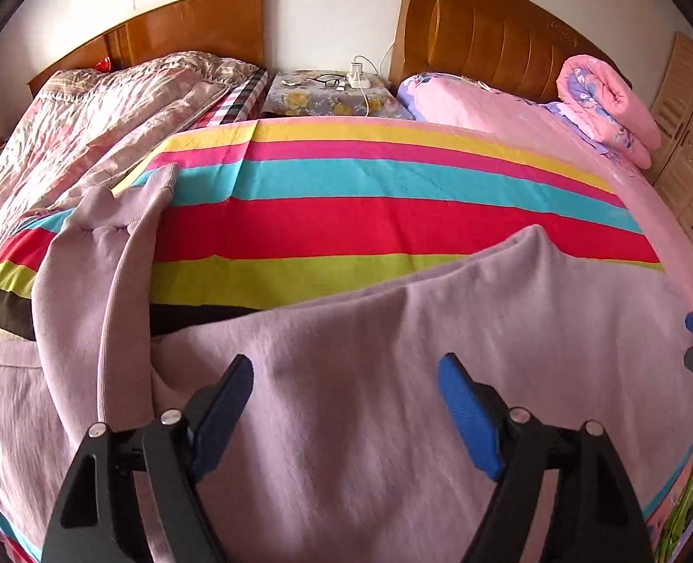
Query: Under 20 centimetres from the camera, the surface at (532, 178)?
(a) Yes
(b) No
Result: b
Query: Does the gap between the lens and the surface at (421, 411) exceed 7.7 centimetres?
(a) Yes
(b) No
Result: a
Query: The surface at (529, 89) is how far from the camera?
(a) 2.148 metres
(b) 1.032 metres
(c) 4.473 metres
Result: b
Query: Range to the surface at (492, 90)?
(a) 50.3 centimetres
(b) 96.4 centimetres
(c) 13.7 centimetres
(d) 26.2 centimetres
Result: b
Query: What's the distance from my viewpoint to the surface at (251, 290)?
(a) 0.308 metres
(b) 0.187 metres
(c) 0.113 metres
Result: b
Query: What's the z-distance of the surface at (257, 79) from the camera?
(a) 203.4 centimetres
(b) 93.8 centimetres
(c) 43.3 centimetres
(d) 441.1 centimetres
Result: b
